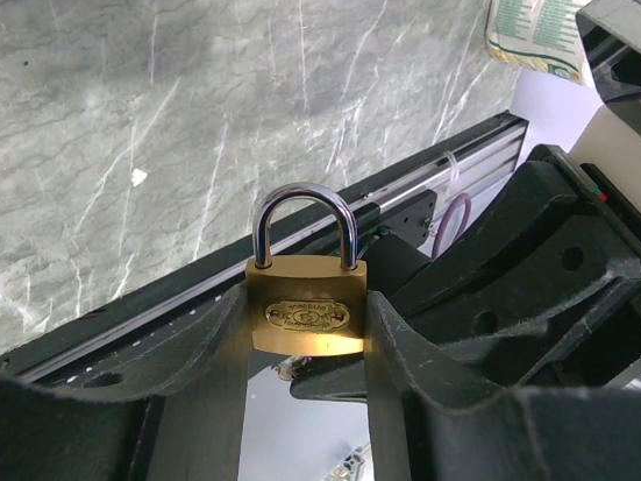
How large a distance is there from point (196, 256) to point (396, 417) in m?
0.244

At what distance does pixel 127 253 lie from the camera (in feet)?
0.862

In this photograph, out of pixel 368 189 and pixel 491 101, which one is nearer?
pixel 368 189

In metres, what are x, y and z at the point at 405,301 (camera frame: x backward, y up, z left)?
(-0.169, -0.022, -0.032)

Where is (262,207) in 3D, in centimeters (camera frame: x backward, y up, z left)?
(-13.3, 0.9, 1.7)

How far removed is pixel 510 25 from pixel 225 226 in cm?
29.3

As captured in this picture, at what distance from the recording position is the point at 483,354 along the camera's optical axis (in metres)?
0.170

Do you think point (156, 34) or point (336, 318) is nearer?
point (336, 318)

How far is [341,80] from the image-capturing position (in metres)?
0.311

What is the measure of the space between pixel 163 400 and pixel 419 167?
415mm

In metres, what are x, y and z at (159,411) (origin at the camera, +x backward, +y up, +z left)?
(-0.063, -0.024, 0.022)

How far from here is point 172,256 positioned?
0.942ft

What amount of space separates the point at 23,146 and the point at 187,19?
0.311 ft

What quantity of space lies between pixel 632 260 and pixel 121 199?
0.748 ft

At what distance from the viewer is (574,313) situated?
0.137m

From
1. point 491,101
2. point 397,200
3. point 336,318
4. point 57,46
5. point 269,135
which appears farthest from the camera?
point 491,101

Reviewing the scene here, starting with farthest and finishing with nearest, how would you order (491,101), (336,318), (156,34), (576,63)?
(491,101)
(576,63)
(156,34)
(336,318)

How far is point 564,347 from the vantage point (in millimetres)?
147

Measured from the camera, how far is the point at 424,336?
0.158 metres

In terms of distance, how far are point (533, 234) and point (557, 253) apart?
0.045 ft

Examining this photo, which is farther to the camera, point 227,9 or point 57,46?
point 227,9

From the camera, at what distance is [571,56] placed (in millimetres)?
356

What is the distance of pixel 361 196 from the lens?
404 mm
